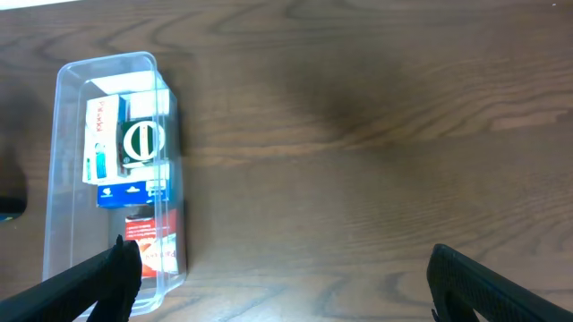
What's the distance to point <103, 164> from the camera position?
383 mm.

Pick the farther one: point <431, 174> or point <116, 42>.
Point <116, 42>.

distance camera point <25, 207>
435 mm.

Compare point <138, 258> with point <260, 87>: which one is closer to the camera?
Point <138, 258>.

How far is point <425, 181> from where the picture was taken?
419 mm.

